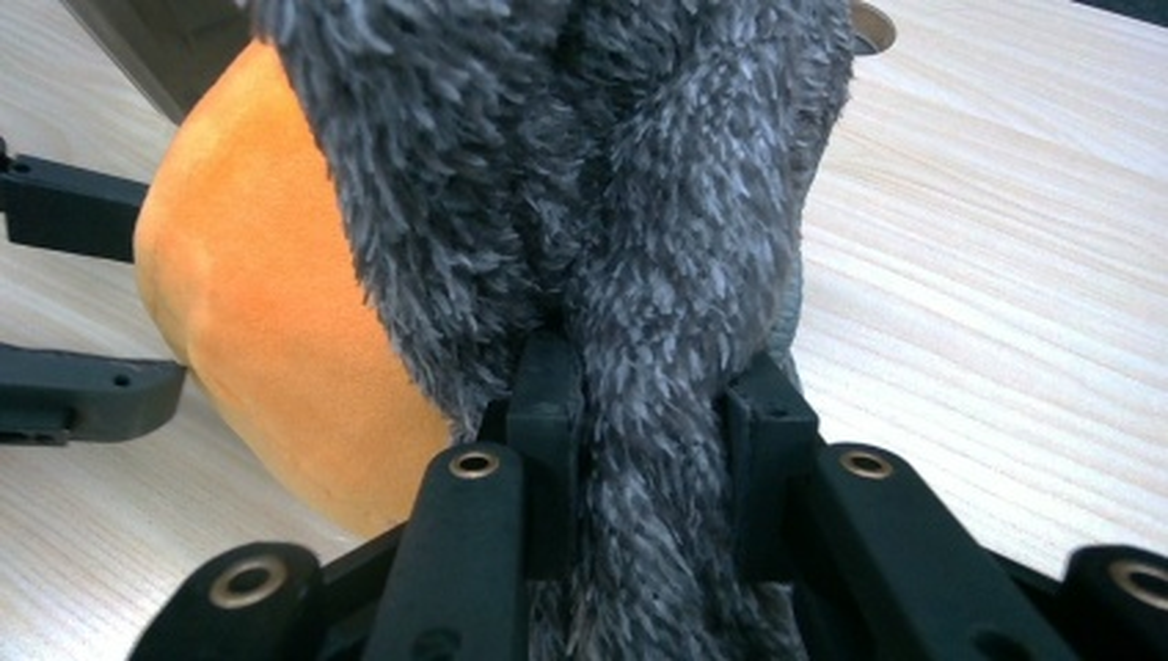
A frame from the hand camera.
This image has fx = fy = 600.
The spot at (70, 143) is 0.00 metres above the tabletop.
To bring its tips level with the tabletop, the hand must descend 0.09 metres.
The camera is 0.19 metres above the tabletop.
